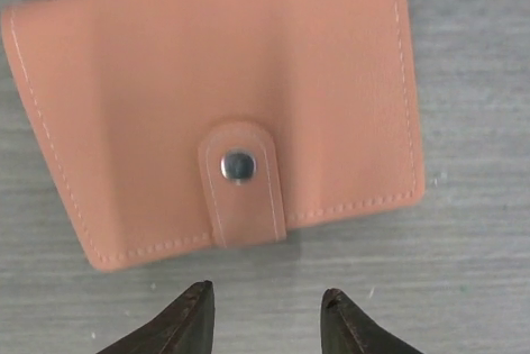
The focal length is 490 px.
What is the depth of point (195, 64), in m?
0.128
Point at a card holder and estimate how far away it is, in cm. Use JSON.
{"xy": [216, 78], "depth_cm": 12.9}
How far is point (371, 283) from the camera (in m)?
0.179
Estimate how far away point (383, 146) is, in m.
0.139
